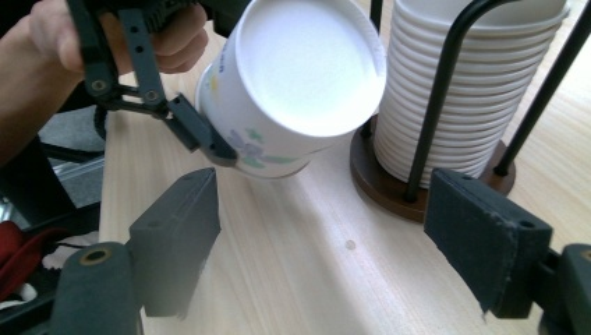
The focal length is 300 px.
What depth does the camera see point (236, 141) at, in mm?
127 millimetres
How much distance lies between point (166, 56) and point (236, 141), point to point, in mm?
103 millimetres
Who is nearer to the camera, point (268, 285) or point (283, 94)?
Point (283, 94)
